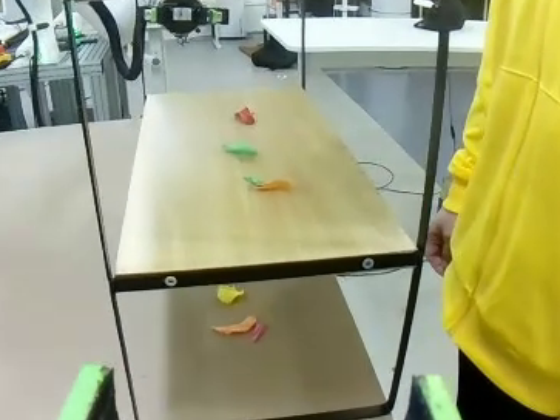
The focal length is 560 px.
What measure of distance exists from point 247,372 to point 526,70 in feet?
1.332

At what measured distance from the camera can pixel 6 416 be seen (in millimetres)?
417

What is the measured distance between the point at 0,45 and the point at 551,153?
8.223 ft

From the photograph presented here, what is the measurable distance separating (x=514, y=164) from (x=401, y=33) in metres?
1.621

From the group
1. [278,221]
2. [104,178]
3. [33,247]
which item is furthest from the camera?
[104,178]

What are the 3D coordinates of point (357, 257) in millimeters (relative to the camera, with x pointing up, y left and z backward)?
(-30, -50, -354)

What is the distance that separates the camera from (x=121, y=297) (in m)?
0.576

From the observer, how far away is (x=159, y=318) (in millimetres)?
546

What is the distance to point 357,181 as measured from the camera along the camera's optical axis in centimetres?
45.1

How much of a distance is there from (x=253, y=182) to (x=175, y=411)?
7.90 inches

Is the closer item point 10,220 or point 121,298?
point 121,298

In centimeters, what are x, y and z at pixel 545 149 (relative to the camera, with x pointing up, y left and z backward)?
(5.9, -26.1, -50.1)

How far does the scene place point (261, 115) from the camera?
598 millimetres

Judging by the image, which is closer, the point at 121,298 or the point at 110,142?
the point at 121,298

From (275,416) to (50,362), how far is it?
220 mm

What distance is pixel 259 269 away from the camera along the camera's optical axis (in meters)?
0.347

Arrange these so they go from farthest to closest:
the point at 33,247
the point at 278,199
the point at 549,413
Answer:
1. the point at 33,247
2. the point at 549,413
3. the point at 278,199

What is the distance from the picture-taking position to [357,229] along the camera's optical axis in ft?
1.256

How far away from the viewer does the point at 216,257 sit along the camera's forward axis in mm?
352

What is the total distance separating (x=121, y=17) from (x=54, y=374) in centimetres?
73.4

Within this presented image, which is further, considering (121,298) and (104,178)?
(104,178)

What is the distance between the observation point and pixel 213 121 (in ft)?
1.903

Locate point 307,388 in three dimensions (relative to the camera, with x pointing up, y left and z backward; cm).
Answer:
(-15.4, -2.6, -46.4)
